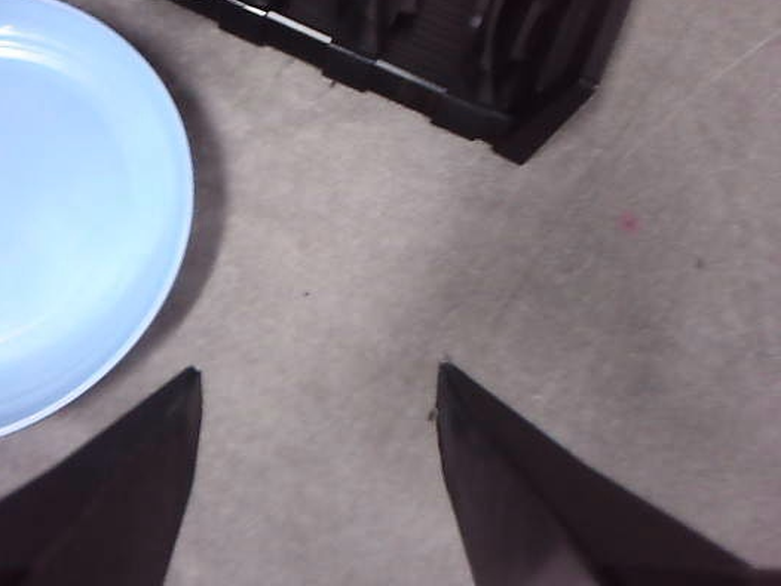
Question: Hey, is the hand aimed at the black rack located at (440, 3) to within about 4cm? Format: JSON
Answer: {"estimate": false}

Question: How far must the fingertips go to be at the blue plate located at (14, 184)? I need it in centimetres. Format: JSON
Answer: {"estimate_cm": 23.0}

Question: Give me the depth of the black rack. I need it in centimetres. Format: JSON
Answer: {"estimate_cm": 33.6}

